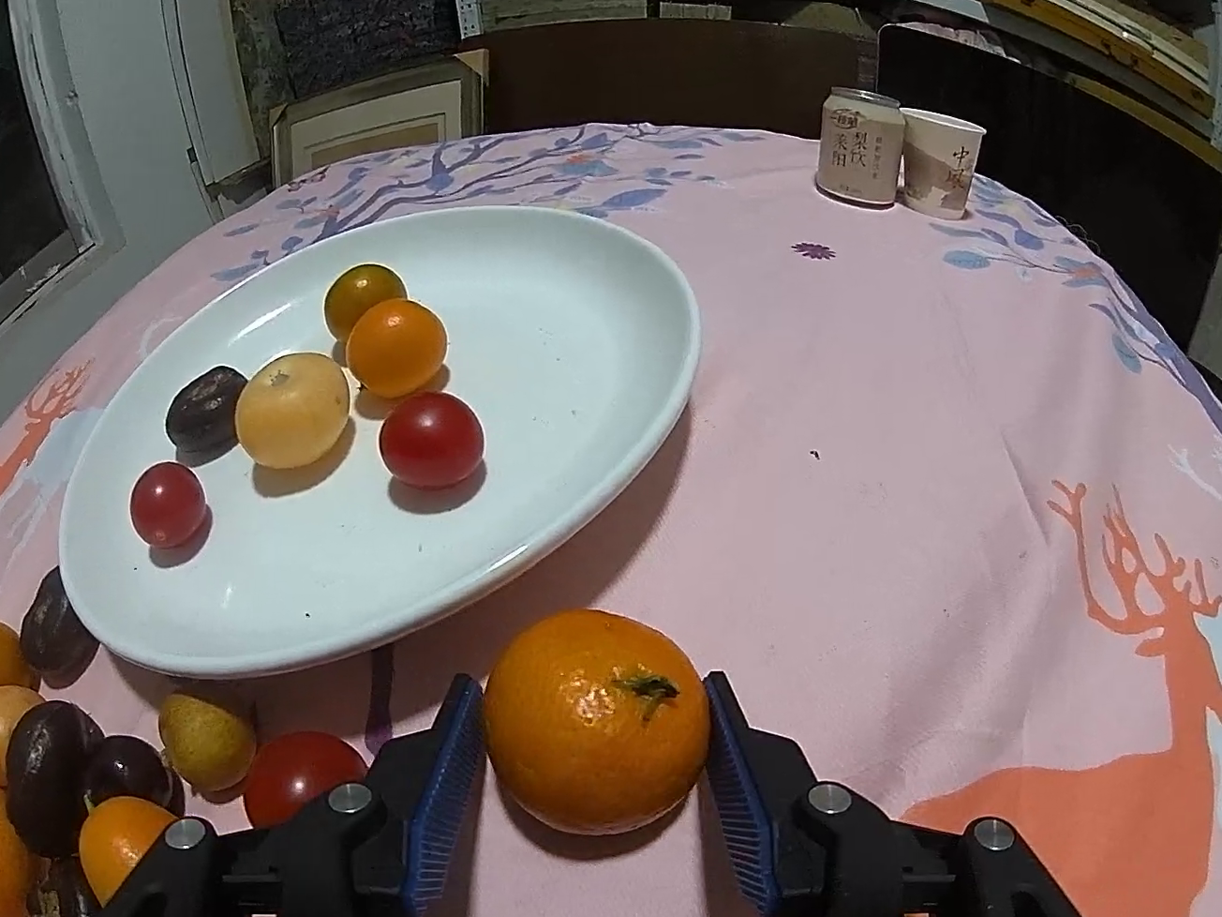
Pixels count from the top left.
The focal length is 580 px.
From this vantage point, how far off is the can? 12.0in
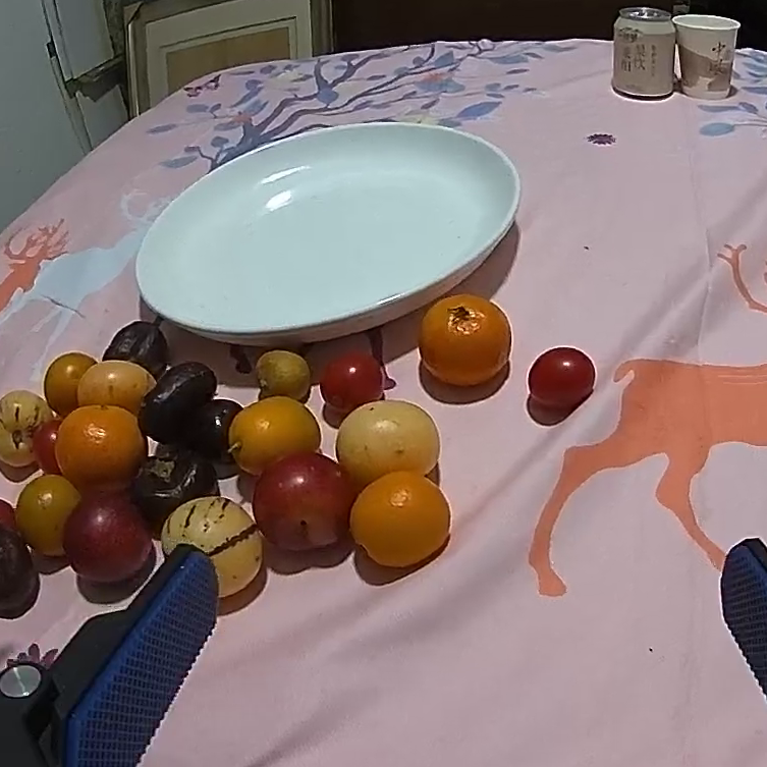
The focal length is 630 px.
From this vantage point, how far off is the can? 22.3in
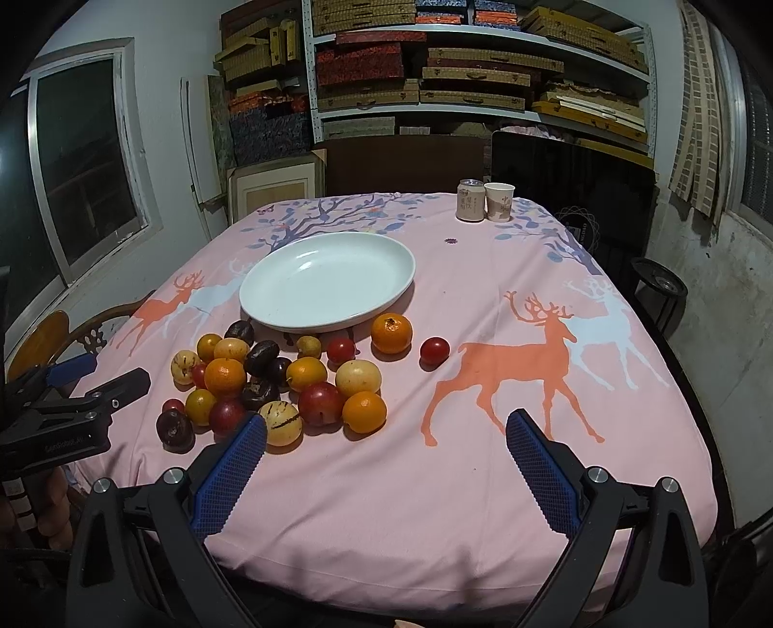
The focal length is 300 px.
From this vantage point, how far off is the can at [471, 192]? 23.2in
